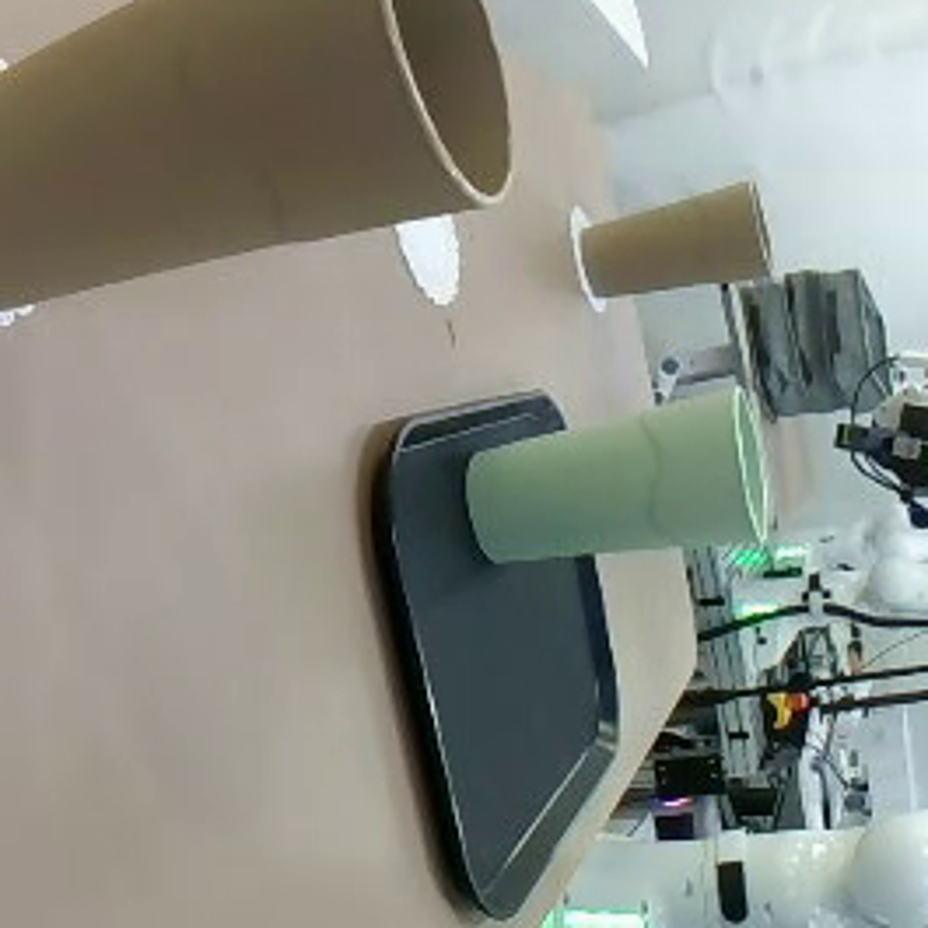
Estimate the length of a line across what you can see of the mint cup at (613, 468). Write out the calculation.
Physical span ≈ 6.8 cm
Edge pixels: (608, 423), (624, 548)
Span in the image = √((624 − 608)² + (548 − 423)²) = 126 px
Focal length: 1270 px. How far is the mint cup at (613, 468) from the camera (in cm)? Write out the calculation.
Distance from the camera = focal length × physical span / span in the image = 1270 × 6.8 / 126 = 68.5 cm
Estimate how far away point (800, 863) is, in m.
1.15
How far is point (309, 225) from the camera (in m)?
0.30
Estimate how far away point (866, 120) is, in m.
3.27
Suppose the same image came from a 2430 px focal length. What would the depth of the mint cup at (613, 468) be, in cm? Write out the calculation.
Distance from the camera = focal length × physical span / span in the image = 2430 × 6.8 / 126 = 131.1 cm
